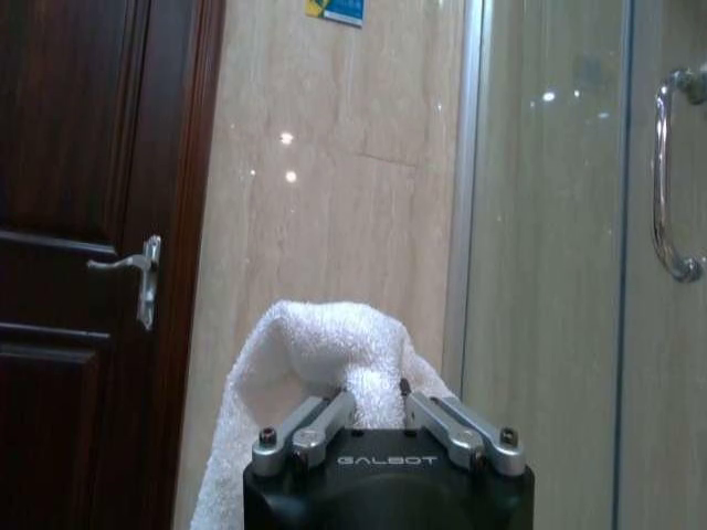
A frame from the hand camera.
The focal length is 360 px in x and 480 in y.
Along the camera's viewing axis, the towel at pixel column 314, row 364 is 19 centimeters out.
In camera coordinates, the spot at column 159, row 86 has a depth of 79 centimeters.
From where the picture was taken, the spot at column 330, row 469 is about 13 centimeters away.
